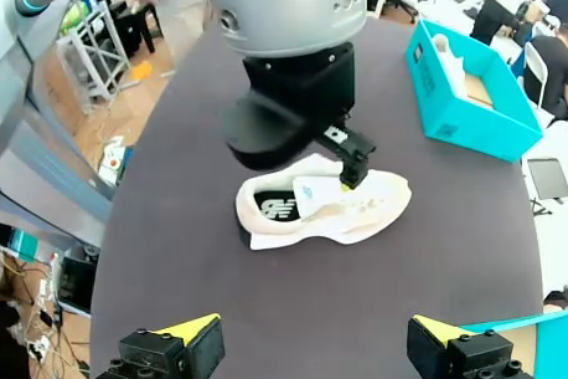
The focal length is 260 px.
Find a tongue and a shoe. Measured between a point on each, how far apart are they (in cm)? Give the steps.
Tongue: pixel (316, 191), depth ≈ 37.1 cm
Shoe: pixel (332, 214), depth ≈ 37.3 cm
Difference in the image plane ≈ 3.9 cm
Depth difference = 37.3 − 37.1 = 0.2 cm
Distance = √(difference in the image plane² + depth difference²) = √(3.9² + 0.2²) = 3.9 cm
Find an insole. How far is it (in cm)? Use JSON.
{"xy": [275, 204], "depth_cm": 39.9}
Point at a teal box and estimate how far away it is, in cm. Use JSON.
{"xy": [504, 131], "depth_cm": 45.7}
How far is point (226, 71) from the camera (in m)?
0.547
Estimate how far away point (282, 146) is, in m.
0.178
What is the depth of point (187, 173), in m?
0.447
